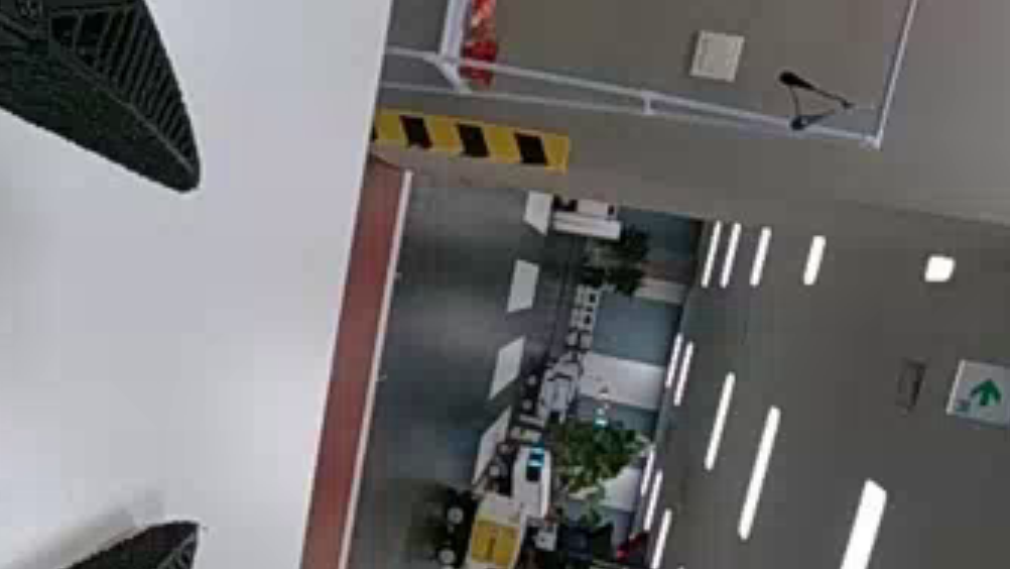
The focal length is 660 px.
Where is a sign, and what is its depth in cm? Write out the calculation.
Pixel: (987, 391)
Edge pixels: (981, 422), (993, 363)
Size in the image = sqrt((993 - 981)^2 + (422 - 363)^2) = 60 px
Real size: about 23.9 cm
Distance = focal length * real size / size in the image = 660 * 23.9 / 60 = 262.9 cm
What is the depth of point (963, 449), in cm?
295.2
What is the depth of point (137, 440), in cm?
34.5
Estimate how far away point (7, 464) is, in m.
0.269
